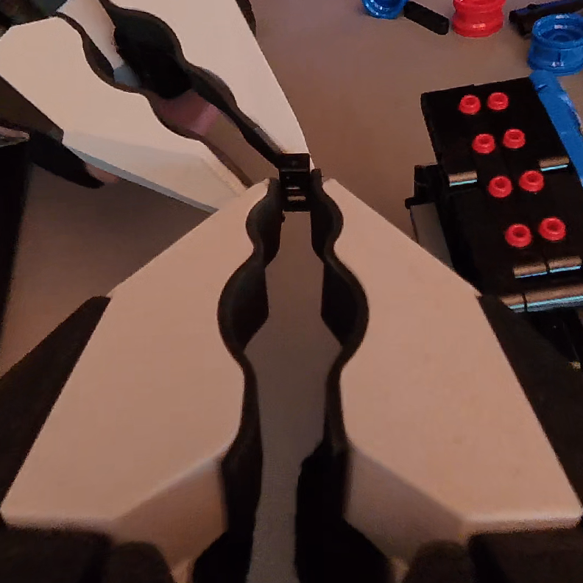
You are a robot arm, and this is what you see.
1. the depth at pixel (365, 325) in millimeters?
Approximately 90mm.
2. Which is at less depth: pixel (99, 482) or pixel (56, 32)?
Pixel (99, 482).
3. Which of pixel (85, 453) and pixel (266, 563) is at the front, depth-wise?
Pixel (85, 453).
